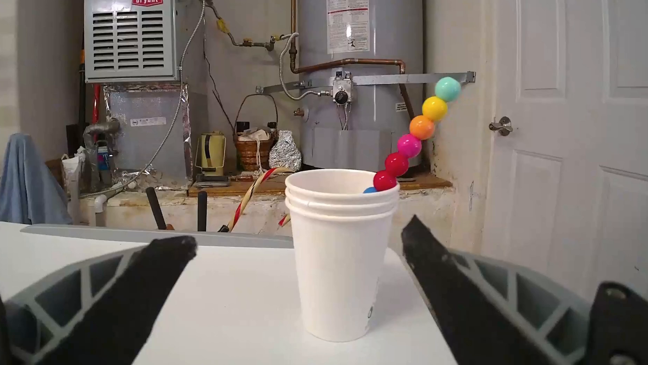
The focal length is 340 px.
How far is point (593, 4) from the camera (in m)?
0.769
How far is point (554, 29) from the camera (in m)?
0.922
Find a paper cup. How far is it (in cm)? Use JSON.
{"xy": [340, 222], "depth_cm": 23.2}
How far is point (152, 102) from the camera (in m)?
1.417
